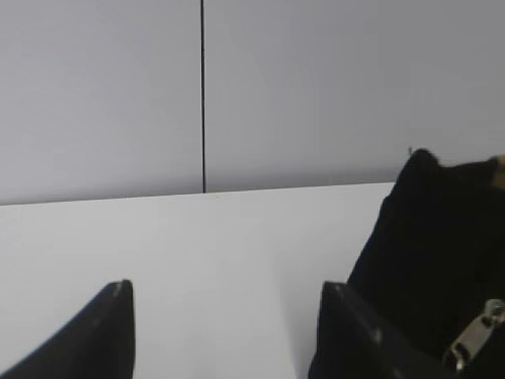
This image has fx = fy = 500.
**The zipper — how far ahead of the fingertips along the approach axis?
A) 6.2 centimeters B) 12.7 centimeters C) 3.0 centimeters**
A)

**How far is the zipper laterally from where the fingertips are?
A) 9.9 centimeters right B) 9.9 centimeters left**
A)

